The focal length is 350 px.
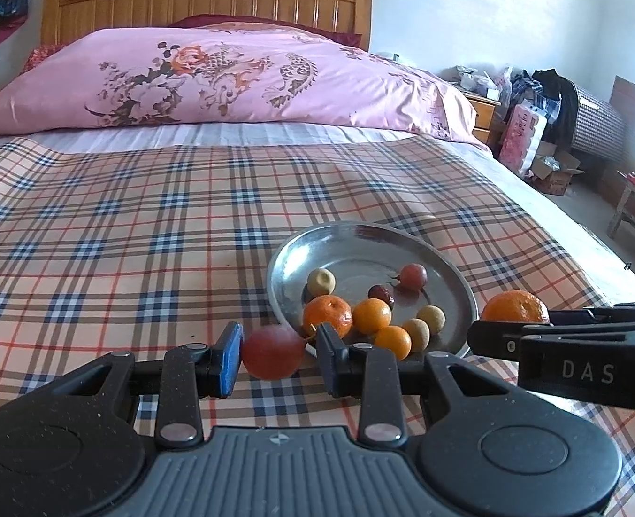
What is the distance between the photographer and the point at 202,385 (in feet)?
0.31

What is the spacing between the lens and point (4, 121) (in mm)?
564

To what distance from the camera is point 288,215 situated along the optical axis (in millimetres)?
448

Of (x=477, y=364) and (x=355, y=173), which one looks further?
(x=355, y=173)

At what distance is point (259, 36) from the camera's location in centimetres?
97.4

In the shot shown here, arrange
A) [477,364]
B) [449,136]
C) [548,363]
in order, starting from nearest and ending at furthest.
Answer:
[548,363]
[477,364]
[449,136]

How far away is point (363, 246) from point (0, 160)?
0.65 m

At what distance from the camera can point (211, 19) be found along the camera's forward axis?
4.730 ft

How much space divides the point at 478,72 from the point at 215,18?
5.777ft

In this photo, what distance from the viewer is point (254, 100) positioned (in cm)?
77.5

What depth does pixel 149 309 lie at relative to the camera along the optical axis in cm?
29.7

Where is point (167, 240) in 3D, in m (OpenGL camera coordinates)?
(-0.173, 0.020, -0.378)

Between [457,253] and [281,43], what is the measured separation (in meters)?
0.91

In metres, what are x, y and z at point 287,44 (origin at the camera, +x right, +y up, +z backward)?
(-0.083, 0.680, -0.967)

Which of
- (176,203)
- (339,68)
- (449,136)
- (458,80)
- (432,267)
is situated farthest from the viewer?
(458,80)

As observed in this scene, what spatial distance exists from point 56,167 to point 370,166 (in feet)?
1.95

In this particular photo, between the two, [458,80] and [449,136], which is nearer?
[449,136]

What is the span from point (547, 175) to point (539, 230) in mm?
2191

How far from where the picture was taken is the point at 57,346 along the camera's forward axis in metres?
0.24

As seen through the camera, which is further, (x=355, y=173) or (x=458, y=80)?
(x=458, y=80)

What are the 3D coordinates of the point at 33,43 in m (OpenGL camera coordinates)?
(-1.665, 1.288, -1.247)

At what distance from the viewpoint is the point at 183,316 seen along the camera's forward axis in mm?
298

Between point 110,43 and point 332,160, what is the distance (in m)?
0.67
